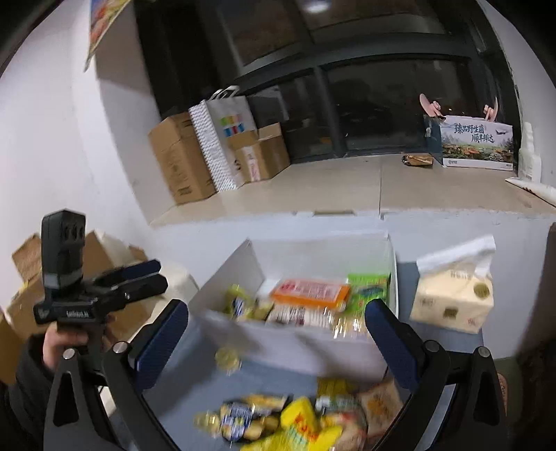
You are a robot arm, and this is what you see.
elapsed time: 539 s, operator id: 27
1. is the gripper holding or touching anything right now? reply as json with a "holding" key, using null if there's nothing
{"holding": null}
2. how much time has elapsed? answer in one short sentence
539 s have elapsed.
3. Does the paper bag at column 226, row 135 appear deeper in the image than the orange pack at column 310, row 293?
yep
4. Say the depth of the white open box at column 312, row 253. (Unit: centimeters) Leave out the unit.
39.9
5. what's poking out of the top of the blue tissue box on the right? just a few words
white tissue, but the box is cream-coloured
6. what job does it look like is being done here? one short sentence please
it looks like packaged snacks are being sorted between the table and a white box.
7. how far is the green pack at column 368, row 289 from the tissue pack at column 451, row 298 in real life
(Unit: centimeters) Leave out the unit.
15.0
